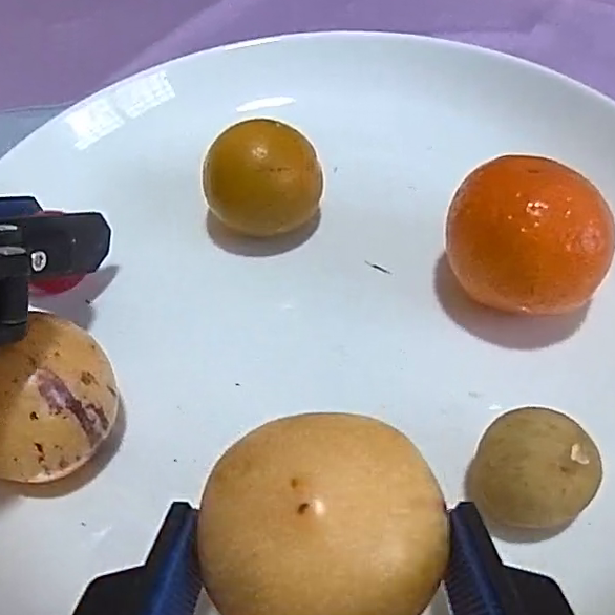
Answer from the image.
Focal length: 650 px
Prompt: If the gripper drifted off the small tan fruit @ <533, 466> and ended up over the yellow citrus @ <263, 177>, which way did it drift, right or left?
(1) left
(2) right
Response: (1)

Prompt: Seen from the camera, does reaching the small tan fruit @ <533, 466> from its left put the hand between the large pale yellow fruit @ <321, 547> and the small tan fruit @ <533, 466>?
(1) no
(2) yes
Response: (2)

Prompt: After rotating the image 180 degrees, would the yellow citrus @ <263, 177> be shown higher than the large pale yellow fruit @ <321, 547>?
(1) no
(2) yes
Response: (1)

Prompt: One person says the speckled fruit @ <33, 395> is left of the yellow citrus @ <263, 177> in the camera view; another says right. Which word did the correct person use: right or left?
(1) left
(2) right
Response: (1)

Prompt: Cutting the print down the middle and keeping only the right piece, would you still have most of the speckled fruit @ <33, 395>?
(1) yes
(2) no
Response: (2)

